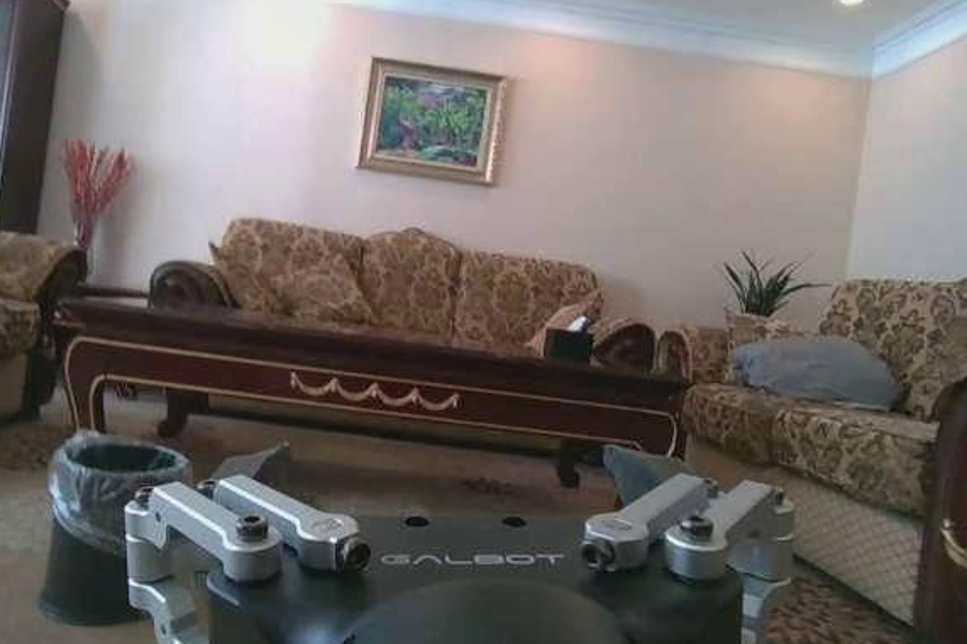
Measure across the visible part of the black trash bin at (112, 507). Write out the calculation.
Real size ≈ 33.6 cm
Opposite edges: (89, 624), (126, 441)
Apparent size = √((126 - 89)² + (624 - 441)²) = 187 px
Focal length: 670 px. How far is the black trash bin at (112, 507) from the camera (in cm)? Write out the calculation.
Depth = focal length × real size / apparent size = 670 × 33.6 / 187 = 120.4 cm
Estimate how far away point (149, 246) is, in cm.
385.0
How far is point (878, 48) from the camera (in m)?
3.90
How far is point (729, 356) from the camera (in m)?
2.46
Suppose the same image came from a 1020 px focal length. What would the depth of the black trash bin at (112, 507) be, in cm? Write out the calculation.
Depth = focal length × real size / apparent size = 1020 × 33.6 / 187 = 183.3 cm
